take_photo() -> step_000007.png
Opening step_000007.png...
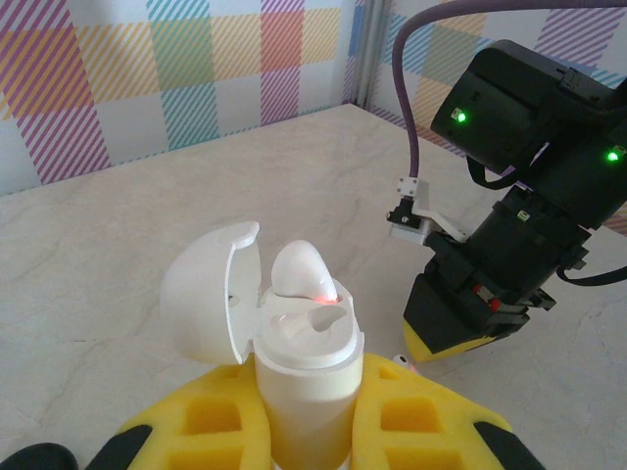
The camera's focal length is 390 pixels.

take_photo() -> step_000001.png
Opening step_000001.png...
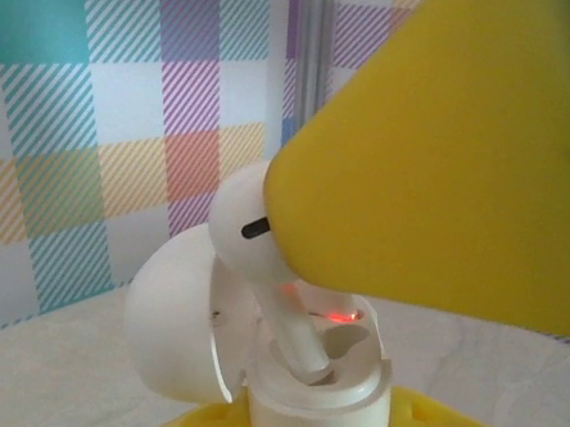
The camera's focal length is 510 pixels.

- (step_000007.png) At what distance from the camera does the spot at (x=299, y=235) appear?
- 44.2cm
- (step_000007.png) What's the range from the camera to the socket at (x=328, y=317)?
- 7.9cm
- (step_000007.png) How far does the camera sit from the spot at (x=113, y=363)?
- 30.0cm
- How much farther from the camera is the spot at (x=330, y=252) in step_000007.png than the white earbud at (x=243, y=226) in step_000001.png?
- 36.6cm
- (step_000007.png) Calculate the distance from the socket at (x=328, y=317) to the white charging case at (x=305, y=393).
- 1.8cm
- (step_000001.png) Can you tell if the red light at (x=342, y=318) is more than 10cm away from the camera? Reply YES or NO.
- NO
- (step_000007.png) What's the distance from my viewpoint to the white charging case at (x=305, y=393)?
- 6.4cm
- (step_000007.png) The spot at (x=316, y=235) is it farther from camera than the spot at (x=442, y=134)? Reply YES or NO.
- YES
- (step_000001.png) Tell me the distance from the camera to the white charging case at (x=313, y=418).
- 6.2cm
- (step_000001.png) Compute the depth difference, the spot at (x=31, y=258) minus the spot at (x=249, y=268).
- 49.2cm
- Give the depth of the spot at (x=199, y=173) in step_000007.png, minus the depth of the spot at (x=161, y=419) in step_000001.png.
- 10.9cm
